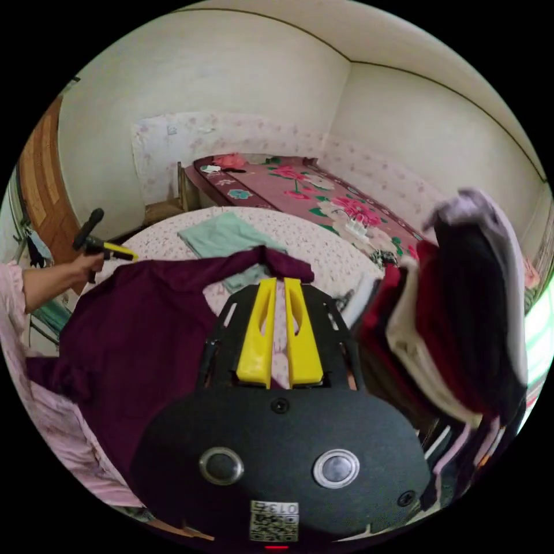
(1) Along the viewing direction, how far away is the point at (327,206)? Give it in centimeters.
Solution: 121.2
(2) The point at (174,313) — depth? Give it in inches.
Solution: 14.5
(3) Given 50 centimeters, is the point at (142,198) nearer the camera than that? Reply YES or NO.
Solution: NO.
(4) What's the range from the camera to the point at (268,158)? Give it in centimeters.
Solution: 175.9
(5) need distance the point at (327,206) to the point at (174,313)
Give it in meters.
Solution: 1.286
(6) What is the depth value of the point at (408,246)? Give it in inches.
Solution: 46.6
